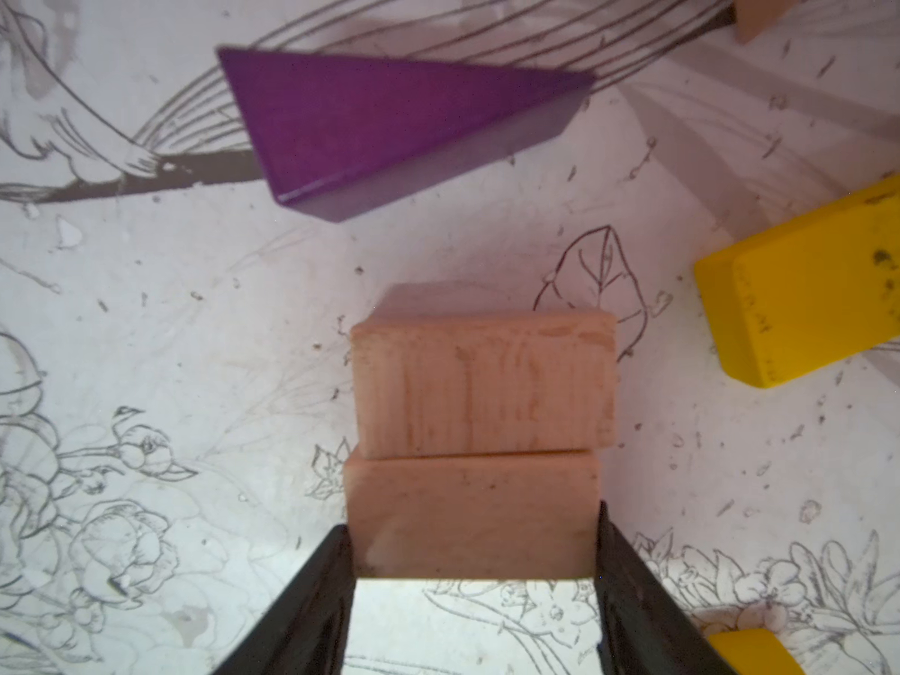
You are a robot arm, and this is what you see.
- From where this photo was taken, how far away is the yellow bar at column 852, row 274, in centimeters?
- 8.3 cm
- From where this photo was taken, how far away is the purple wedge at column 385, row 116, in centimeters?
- 6.4 cm
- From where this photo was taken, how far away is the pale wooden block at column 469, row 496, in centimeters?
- 8.8 cm
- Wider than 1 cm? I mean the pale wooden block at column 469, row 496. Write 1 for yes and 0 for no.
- 1
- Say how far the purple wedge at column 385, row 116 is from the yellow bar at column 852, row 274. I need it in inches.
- 4.0 in
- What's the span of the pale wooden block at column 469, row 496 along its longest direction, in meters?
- 0.059 m
